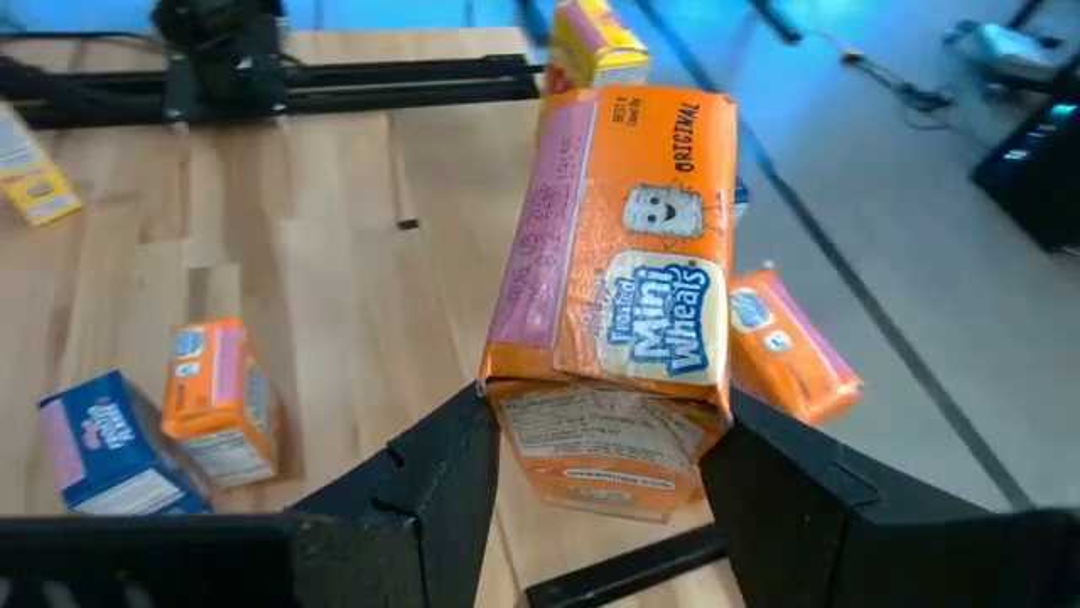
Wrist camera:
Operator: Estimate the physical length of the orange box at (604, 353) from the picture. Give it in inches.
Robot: I make the orange box at (604, 353) about 4.1 inches.
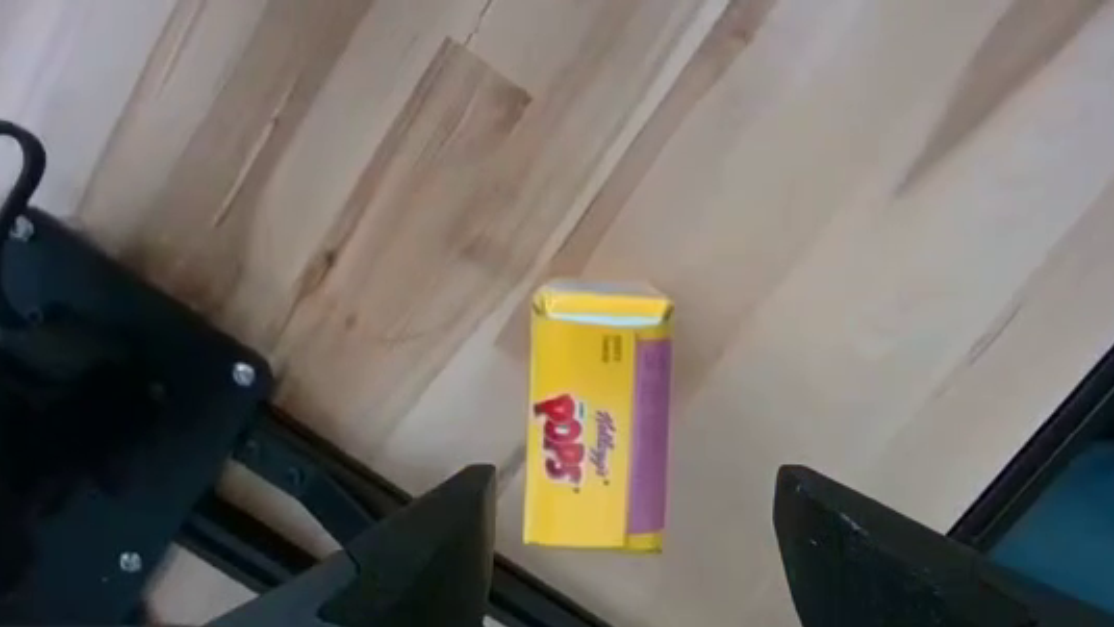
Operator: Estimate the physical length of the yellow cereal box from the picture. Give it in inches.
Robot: I make the yellow cereal box about 2.8 inches.
